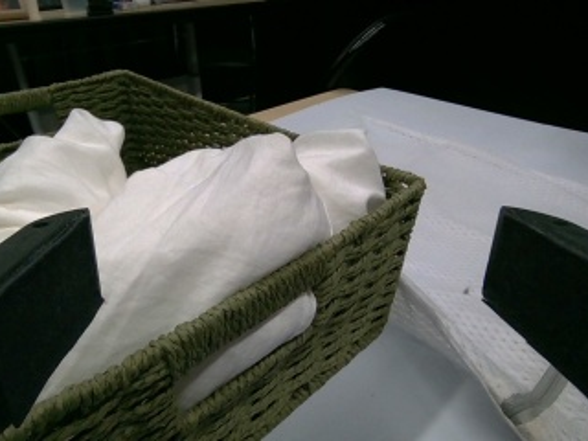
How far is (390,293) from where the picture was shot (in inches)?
10.92

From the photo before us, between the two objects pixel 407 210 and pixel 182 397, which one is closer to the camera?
pixel 182 397

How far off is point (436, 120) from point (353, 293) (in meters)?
0.534

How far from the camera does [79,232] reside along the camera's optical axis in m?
0.079

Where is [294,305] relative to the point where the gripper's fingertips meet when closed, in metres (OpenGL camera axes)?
(-0.001, -0.037, -0.073)

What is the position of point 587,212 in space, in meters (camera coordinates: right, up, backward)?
(0.303, 0.009, -0.436)

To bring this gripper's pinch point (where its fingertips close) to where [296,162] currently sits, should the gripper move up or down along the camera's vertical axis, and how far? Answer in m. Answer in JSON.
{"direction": "up", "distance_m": 0.029}

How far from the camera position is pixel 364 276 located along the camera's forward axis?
22.8 centimetres

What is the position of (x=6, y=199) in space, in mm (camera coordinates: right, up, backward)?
(-129, 10, -168)

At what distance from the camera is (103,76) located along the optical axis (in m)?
0.426

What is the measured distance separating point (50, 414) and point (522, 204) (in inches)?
18.26

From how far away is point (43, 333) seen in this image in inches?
2.61

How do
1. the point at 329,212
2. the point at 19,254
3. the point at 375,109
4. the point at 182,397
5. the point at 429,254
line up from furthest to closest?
the point at 375,109
the point at 429,254
the point at 329,212
the point at 182,397
the point at 19,254

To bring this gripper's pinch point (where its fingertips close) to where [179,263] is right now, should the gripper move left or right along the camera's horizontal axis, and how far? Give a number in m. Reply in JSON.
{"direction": "left", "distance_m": 0.046}

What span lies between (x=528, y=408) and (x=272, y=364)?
0.137m

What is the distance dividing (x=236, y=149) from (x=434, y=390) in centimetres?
19.5

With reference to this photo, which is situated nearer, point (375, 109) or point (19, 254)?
point (19, 254)

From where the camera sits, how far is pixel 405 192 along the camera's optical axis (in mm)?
227

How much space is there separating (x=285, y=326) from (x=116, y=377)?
8.0cm

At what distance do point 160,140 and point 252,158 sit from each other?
0.967 feet

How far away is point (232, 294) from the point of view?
0.157m

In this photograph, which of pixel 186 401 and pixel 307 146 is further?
pixel 307 146

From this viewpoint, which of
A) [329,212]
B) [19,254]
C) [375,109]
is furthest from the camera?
[375,109]

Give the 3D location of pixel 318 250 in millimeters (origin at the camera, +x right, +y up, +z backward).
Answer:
(11, -14, -185)

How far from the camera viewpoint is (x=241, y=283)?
15.8 centimetres

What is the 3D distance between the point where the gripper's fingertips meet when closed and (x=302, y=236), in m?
0.065

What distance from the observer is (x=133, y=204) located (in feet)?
0.562
